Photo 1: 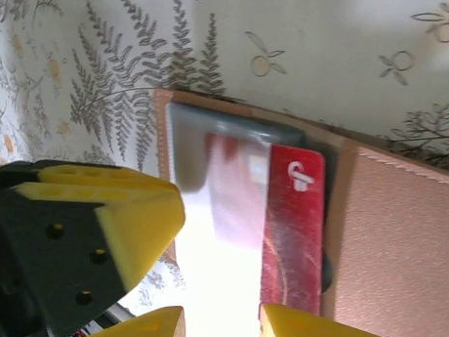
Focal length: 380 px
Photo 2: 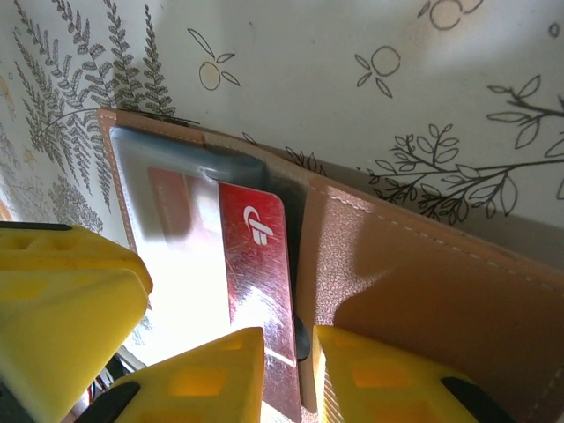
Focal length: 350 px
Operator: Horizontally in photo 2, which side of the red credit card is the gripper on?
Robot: Right
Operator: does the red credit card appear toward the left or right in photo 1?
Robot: Right
